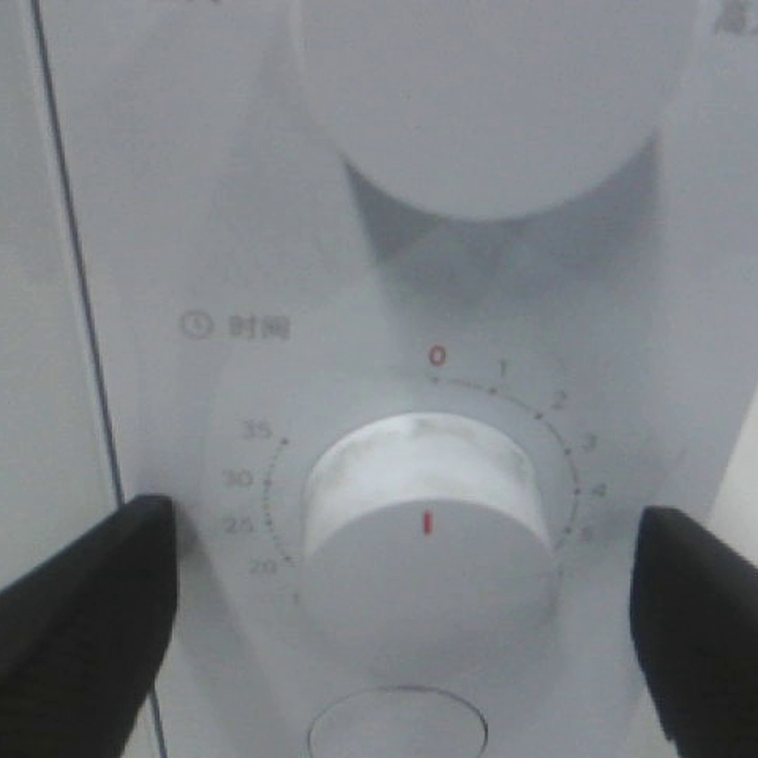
Give the two-axis move, ignoring depth, that centers the gripper on the timer dial near (428, 523).
A: left by 0.003 meters, up by 0.021 meters
B: left by 0.003 meters, down by 0.021 meters
Answer:
A
